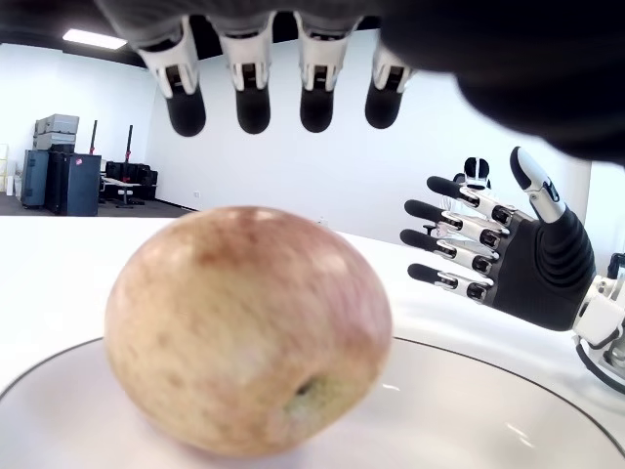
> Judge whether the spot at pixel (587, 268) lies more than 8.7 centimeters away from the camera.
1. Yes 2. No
1. Yes
